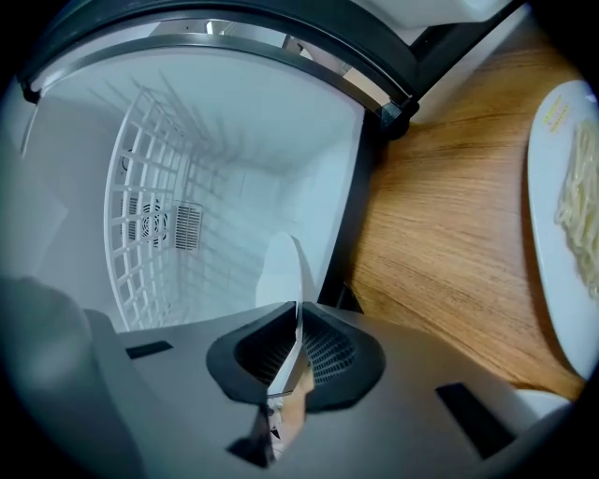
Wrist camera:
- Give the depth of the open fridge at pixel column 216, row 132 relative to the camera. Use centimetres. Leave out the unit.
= 16.6
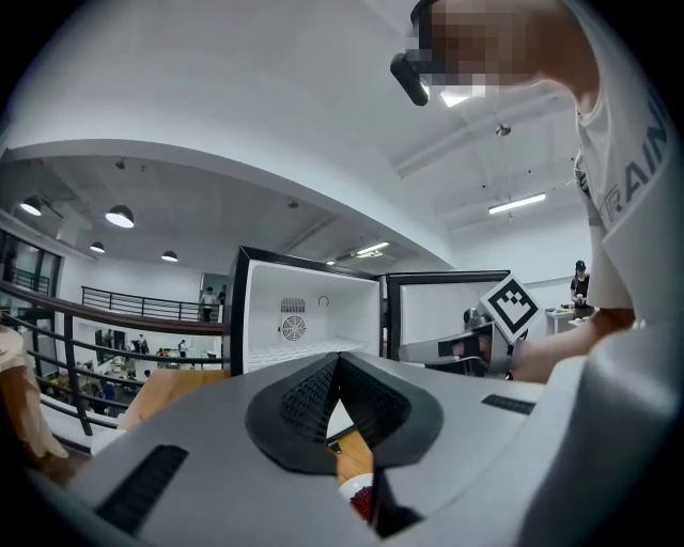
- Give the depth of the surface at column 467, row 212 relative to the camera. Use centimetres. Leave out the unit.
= 336.9
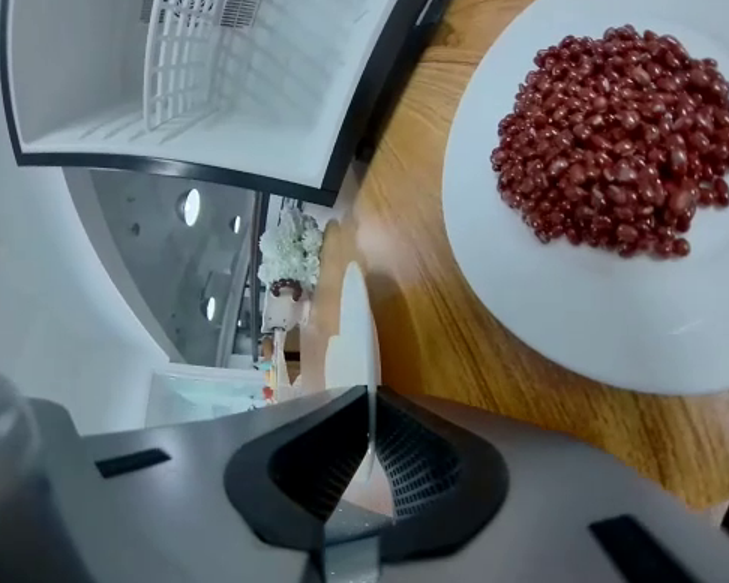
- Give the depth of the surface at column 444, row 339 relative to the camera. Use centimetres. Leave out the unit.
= 11.1
